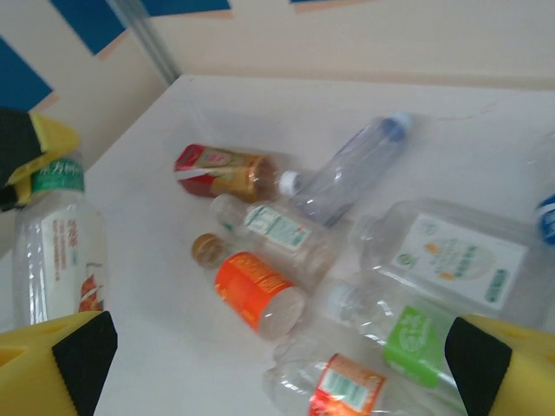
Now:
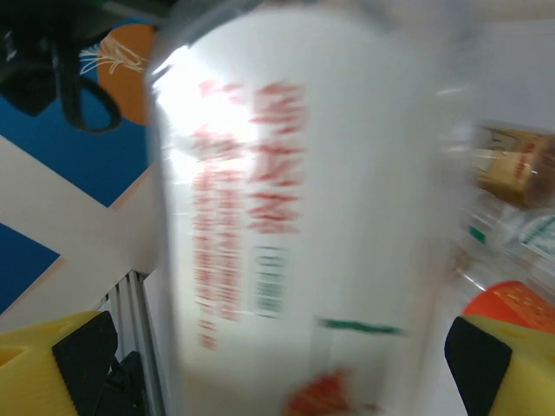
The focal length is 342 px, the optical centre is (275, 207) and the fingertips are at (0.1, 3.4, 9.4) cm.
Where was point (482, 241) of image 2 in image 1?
[230, 230]
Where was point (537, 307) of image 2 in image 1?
[253, 264]
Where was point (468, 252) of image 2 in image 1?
[224, 240]
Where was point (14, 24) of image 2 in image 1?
out of view
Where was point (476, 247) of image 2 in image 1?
[228, 235]
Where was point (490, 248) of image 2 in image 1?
[235, 234]
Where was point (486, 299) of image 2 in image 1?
[225, 266]
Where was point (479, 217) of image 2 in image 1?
[230, 215]
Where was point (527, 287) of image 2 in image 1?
[252, 254]
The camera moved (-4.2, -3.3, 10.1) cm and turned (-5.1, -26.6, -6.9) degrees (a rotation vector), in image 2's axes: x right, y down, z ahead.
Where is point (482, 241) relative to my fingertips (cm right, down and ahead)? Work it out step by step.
In image 1: (230, 230)
Lens distortion: small
Corrected for the turn = (230, 230) rotated by (5.1, 26.6, 6.9) degrees = (392, 204)
Parallax in x = 392 - 482 = -90 px
Pixels from centre = 392 - 275 = 117 px
Depth = (focal length * move right - pixels from centre * move ahead) / parallax = (342 * (-4.2) - 117 * 10.1) / (-90) = (-1436.4 - 1181.7) / (-90) = -2618.1 / (-90) = 29.1 cm
Right of the camera ~ 17.8 cm
Down from the camera ~ 2.9 cm
From the fingertips = (right, down, depth) - fingertips = (17.8, 2.9, 29.1) - (0.1, 3.4, 9.4) = (17.7, -0.5, 19.7) cm
Between the fingers? no
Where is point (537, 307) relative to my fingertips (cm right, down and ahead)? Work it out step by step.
In image 1: (253, 264)
Lens distortion: small
Corrected for the turn = (253, 264) rotated by (5.1, 26.6, 6.9) degrees = (413, 243)
Parallax in x = 413 - 537 = -124 px
Pixels from centre = 413 - 275 = 138 px
Depth = (focal length * move right - pixels from centre * move ahead) / parallax = (342 * (-4.2) - 138 * 10.1) / (-124) = (-1436.4 - 1393.8) / (-124) = -2830.2 / (-124) = 22.8 cm
Right of the camera ~ 17.7 cm
Down from the camera ~ 6.7 cm
From the fingertips = (right, down, depth) - fingertips = (17.7, 6.7, 22.8) - (0.1, 3.4, 9.4) = (17.6, 3.3, 13.4) cm
Between the fingers? no
